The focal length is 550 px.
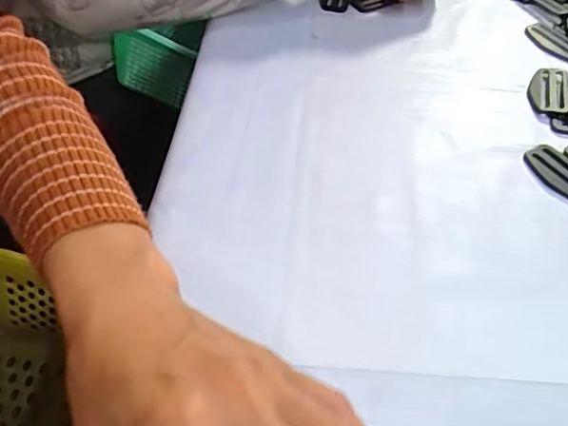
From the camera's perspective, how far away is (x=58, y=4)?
0.432 meters

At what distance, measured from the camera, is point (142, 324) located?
205 mm

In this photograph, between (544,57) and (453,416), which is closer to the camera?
(453,416)

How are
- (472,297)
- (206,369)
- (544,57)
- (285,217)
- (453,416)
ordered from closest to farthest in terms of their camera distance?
(206,369) → (453,416) → (472,297) → (285,217) → (544,57)

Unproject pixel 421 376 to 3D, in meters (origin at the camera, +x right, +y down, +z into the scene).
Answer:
(0.067, 0.080, 0.269)

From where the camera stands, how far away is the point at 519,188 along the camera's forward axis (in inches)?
14.40

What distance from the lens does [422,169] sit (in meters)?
0.363

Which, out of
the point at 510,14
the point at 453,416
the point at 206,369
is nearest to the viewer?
the point at 206,369

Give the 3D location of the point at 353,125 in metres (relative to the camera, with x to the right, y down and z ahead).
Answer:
(0.049, -0.062, 0.390)

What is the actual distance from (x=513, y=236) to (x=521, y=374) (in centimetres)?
9.3

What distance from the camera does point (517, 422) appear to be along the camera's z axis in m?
0.255

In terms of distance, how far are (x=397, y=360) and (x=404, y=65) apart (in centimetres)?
26.2

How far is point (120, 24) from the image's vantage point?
0.454 metres

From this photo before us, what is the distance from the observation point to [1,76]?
0.287 metres

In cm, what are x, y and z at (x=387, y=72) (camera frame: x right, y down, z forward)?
(8.3, -11.2, 44.0)

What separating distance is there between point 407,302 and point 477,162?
133 mm

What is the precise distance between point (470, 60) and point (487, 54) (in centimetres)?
2.0

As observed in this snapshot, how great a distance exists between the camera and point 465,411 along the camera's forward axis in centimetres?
25.8

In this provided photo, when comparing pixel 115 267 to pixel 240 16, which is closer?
pixel 115 267

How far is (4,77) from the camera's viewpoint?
28.7 cm

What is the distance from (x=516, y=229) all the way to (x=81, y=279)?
0.255 metres

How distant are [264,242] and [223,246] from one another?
2.5 cm
